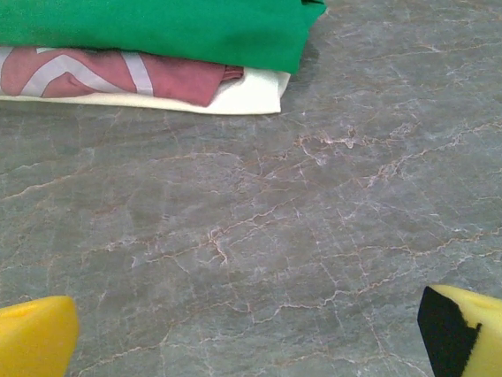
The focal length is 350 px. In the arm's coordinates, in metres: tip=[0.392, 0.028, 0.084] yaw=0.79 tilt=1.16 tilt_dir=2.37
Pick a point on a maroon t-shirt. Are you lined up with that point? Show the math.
Maroon t-shirt: at (79, 73)
Where the gripper would land, going straight down: (253, 367)
Gap right in the image ≈ -0.115 m
Gap up in the image ≈ 0.174 m
Image right, in the arm's axes = (cos(yaw), sin(yaw)) = (cos(0.79), sin(0.79)) = (0.704, 0.710)
Image up, in the arm's axes = (-sin(yaw), cos(yaw)) = (-0.710, 0.704)
Move = gap right × image right + gap up × image up = -0.115 × (0.704, 0.710) + 0.174 × (-0.710, 0.704) = (-0.204, 0.041) m
Goal = tip + move = (0.392, 0.028) + (-0.204, 0.041) = (0.188, 0.069) m
Length of the move = √((-0.204)² + 0.041²) = 0.208 m
Lined up (within 0.02 m)? 0.208 ≥ 0.02, so no
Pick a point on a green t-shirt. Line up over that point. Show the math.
Green t-shirt: at (158, 12)
Where the gripper would land, going straight down: (253, 367)
Gap right in the image ≈ -0.058 m
Gap up in the image ≈ 0.200 m
Image right, in the arm's axes = (cos(yaw), sin(yaw)) = (cos(0.79), sin(0.79)) = (0.704, 0.710)
Image up, in the arm's axes = (-sin(yaw), cos(yaw)) = (-0.710, 0.704)
Move = gap right × image right + gap up × image up = -0.058 × (0.704, 0.710) + 0.200 × (-0.710, 0.704) = (-0.183, 0.100) m
Goal = tip + move = (0.392, 0.028) + (-0.183, 0.100) = (0.209, 0.128) m
Length of the move = √((-0.183)² + 0.100²) = 0.209 m
Lined up before the move (within 0.02 m)? 0.209 ≥ 0.02, so no
